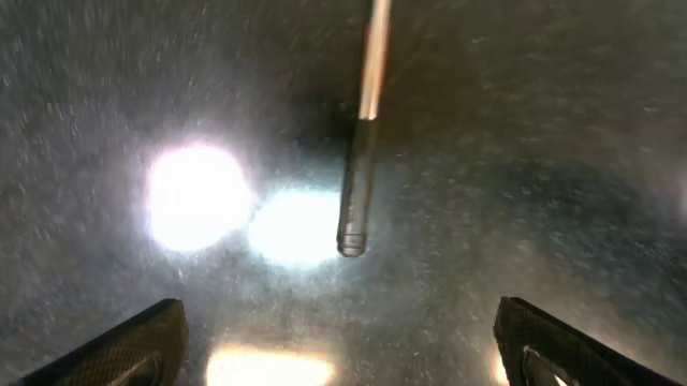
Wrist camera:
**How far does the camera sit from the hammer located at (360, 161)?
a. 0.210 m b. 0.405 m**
a. 0.210 m

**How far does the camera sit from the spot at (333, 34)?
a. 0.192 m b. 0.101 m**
a. 0.192 m

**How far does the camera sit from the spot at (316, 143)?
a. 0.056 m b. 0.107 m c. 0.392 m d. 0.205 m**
d. 0.205 m

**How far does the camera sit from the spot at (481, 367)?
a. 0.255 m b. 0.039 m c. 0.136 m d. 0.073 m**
a. 0.255 m

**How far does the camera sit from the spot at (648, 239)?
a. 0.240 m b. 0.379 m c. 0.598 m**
a. 0.240 m

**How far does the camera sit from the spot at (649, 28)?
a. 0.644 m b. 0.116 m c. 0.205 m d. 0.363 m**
c. 0.205 m

